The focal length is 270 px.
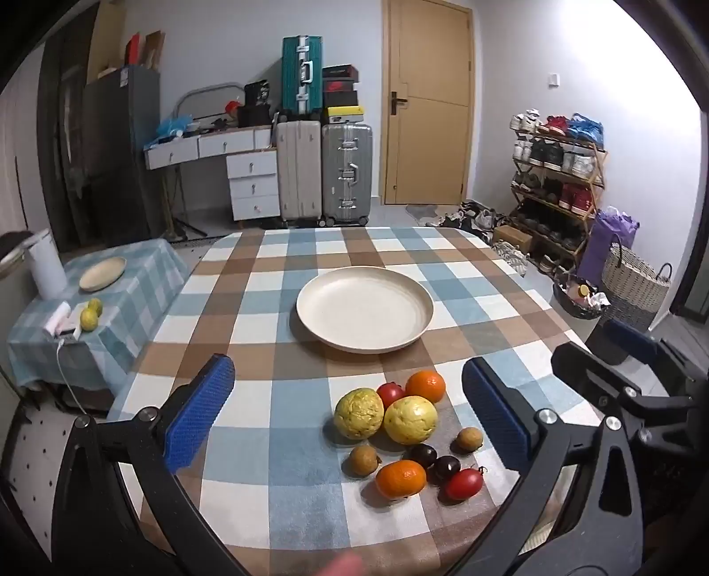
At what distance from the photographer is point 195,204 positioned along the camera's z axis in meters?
2.096

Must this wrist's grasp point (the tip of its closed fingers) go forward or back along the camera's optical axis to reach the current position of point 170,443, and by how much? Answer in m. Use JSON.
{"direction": "back", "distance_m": 0.075}

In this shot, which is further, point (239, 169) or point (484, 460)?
point (239, 169)

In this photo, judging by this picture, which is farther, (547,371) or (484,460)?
(547,371)

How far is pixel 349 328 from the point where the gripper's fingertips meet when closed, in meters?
0.252

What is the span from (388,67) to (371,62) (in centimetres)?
16.5

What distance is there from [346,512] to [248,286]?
39.7 cm

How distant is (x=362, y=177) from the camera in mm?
1839

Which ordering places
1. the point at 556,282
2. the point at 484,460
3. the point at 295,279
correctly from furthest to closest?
the point at 556,282 > the point at 295,279 > the point at 484,460

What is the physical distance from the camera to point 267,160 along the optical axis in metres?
1.670

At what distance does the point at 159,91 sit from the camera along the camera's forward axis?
1.480 m

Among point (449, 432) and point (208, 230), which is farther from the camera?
point (208, 230)

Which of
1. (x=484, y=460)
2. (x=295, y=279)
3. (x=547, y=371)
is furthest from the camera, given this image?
(x=295, y=279)

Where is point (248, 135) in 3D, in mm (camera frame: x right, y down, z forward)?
(-662, -955, 1567)

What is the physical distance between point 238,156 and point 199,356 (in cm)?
167.8

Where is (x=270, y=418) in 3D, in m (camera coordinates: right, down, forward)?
(-0.081, 0.148, 0.253)

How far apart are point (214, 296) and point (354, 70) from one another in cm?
198.7

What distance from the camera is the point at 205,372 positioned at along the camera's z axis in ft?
0.295

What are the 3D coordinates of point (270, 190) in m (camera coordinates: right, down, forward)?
(-0.541, -0.611, 1.785)

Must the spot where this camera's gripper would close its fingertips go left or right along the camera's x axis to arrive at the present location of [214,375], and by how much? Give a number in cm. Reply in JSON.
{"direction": "left", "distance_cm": 5.1}

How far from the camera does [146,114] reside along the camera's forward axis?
1362 millimetres

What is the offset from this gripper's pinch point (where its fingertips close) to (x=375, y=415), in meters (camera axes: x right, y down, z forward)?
(0.026, 0.088, 0.091)

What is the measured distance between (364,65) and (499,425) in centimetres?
255.6

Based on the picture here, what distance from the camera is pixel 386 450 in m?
0.225

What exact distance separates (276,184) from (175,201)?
1.029 m

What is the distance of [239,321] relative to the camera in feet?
1.275

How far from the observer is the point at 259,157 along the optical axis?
1.648m
